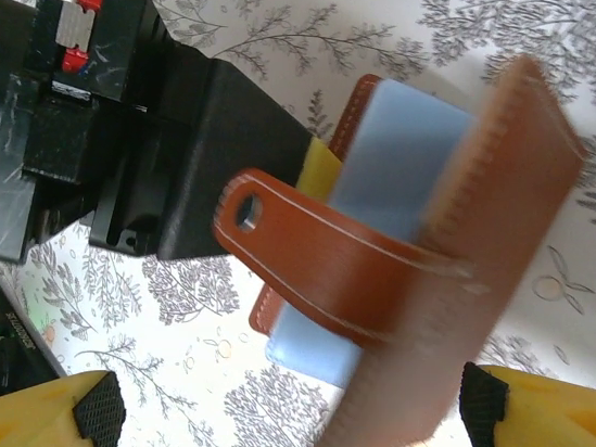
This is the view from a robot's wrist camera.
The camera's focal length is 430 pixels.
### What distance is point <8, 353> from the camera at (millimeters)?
about 296mm

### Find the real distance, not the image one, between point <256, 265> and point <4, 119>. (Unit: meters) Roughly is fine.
about 0.06m

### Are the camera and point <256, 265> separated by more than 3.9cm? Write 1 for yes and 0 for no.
1

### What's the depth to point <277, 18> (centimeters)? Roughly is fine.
about 21cm

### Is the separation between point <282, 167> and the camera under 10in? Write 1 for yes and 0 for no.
1

